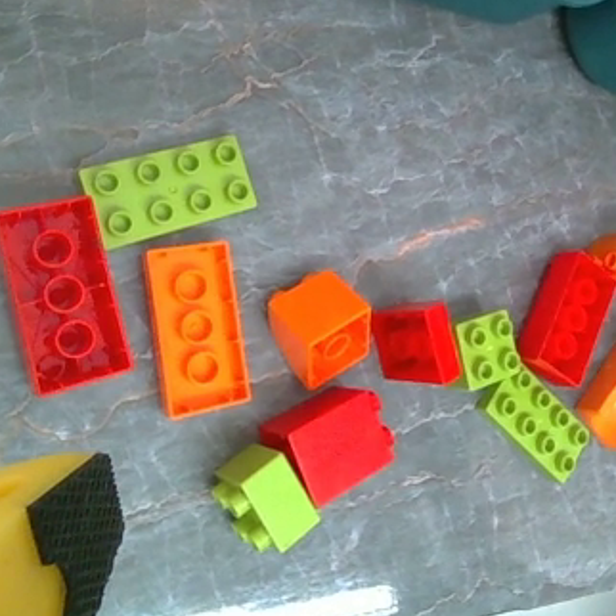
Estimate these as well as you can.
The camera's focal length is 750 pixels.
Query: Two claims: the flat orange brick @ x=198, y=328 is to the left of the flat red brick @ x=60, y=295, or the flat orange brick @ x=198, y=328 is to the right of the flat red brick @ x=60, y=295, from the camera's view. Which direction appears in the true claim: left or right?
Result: right
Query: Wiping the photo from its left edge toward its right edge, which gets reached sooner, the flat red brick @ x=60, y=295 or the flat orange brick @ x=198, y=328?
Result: the flat red brick
